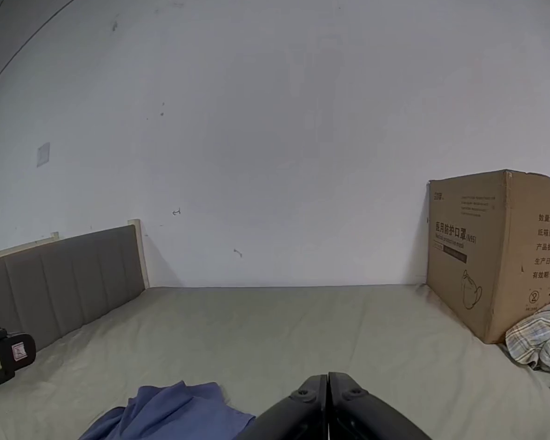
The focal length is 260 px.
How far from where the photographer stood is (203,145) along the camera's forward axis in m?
1.296

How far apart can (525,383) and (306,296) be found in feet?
2.816

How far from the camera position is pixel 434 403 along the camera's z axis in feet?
1.173

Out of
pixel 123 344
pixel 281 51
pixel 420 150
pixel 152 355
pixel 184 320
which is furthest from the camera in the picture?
pixel 281 51

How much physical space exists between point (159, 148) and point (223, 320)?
0.979 m

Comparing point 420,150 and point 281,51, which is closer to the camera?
point 420,150

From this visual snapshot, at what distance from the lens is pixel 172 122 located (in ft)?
4.356

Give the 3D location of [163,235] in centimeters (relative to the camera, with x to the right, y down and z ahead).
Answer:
(-61.0, 6.7, 138.4)

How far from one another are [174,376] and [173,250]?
894 mm

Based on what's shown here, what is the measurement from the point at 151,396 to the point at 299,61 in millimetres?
1388

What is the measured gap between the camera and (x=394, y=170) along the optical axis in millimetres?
1105

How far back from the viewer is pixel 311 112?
1168mm

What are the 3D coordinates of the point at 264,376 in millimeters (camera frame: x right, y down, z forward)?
(-38, 360, 545)

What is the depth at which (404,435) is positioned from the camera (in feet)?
0.160

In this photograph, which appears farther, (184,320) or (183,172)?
(183,172)

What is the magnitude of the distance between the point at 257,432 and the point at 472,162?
4.518ft

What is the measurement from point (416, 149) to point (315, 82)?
0.564m

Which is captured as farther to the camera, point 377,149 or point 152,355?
point 377,149

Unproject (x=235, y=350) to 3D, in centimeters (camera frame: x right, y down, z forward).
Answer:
(-12.2, 35.4, 67.4)

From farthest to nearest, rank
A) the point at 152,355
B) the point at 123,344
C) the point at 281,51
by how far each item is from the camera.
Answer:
the point at 281,51
the point at 123,344
the point at 152,355

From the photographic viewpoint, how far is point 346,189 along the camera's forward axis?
1.160 meters

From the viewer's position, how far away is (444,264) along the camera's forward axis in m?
0.885

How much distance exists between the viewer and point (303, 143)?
118.8 centimetres
